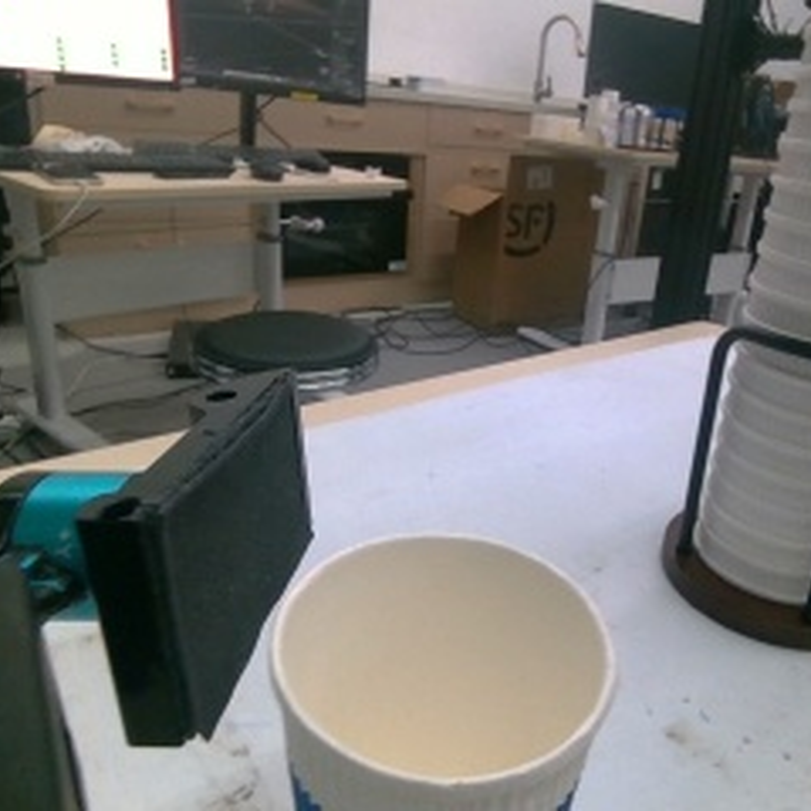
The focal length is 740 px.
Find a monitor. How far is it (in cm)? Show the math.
Pixel: (275, 45)
Endpoints: (180, 52), (366, 52)
Span in pixels = 366 - 180 = 186 px
Real span: about 44.1 cm
Distance from the camera = focal length * real span / span in pixels = 740 * 44.1 / 186 = 175.5 cm
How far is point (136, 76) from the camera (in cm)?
153.1
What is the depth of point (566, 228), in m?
2.749
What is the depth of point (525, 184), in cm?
260.7
